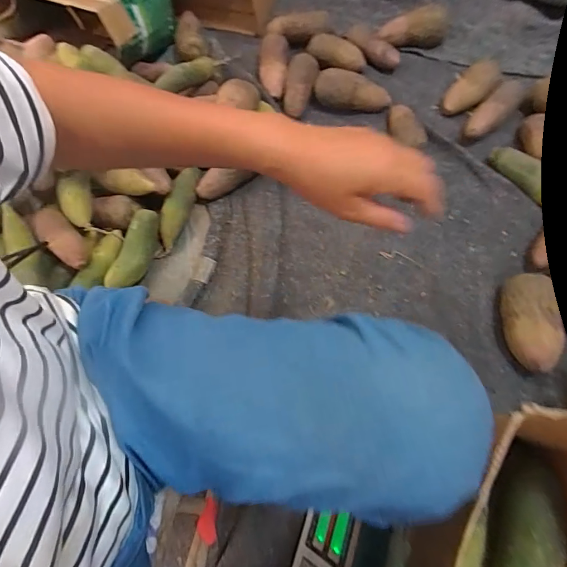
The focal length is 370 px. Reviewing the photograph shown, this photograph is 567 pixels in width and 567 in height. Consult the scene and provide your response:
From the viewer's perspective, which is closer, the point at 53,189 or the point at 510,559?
the point at 510,559

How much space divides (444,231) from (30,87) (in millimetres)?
696

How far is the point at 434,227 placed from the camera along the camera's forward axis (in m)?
0.740

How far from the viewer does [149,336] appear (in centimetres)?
30.9

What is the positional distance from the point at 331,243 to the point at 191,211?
30.3cm

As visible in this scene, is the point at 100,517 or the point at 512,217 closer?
the point at 100,517

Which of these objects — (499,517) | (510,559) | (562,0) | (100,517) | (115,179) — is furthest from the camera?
(562,0)

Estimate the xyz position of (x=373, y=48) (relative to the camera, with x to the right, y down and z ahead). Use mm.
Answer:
(216, -567, 897)

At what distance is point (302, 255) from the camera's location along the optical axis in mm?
741

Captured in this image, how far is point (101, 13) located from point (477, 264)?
2.984 feet

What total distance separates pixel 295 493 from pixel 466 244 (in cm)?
65.7

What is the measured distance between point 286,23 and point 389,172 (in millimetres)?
859

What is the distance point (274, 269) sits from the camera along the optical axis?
71.8 centimetres

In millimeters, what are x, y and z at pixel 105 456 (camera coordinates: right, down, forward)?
(-136, 132, 283)

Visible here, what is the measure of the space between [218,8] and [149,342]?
42.13 inches

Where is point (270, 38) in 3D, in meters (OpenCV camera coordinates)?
(-0.030, -0.594, 0.899)

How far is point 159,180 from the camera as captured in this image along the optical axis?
72.6 centimetres

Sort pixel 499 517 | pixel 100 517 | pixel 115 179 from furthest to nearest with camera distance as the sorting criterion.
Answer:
pixel 115 179 → pixel 499 517 → pixel 100 517

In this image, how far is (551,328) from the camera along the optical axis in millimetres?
611

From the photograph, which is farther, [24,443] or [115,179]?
[115,179]

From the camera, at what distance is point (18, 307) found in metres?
0.238

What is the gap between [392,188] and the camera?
284 mm

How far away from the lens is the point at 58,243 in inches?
26.52
